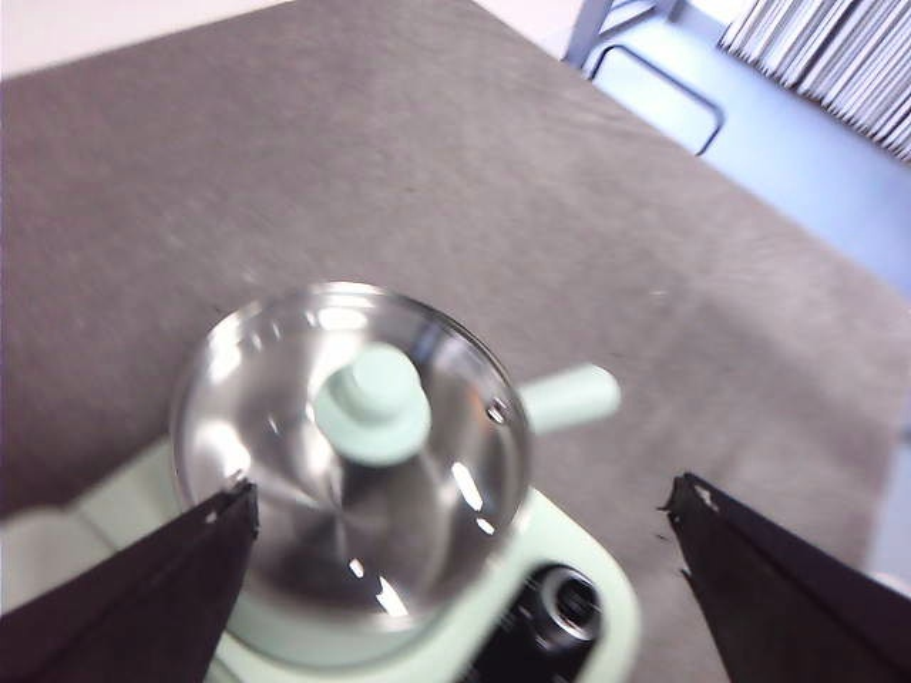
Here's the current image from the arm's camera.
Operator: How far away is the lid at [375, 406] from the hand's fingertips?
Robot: 137 mm.
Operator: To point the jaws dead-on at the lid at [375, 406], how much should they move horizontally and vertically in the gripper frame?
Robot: 37 mm left, 42 mm down.
